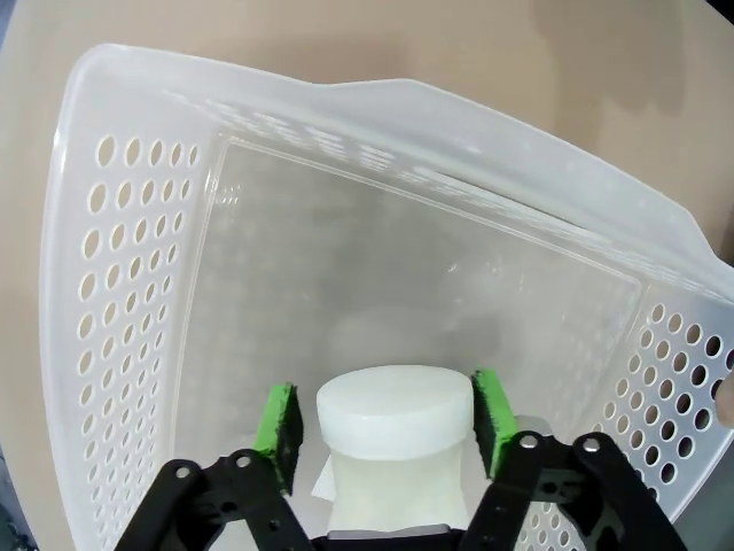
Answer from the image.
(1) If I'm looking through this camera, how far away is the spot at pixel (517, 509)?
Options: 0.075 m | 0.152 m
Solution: 0.075 m
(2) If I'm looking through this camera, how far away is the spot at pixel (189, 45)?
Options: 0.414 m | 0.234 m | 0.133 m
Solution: 0.133 m
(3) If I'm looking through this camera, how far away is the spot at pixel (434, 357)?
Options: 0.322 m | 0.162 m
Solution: 0.162 m
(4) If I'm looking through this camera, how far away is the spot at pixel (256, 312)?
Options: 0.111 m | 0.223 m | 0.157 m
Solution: 0.157 m
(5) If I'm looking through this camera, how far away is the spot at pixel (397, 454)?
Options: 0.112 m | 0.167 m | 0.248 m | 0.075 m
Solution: 0.112 m
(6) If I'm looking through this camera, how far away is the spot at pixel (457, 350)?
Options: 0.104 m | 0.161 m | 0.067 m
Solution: 0.161 m
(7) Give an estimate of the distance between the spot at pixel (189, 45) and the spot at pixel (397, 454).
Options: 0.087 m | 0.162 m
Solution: 0.162 m
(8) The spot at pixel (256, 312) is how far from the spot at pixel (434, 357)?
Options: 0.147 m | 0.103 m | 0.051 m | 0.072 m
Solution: 0.072 m
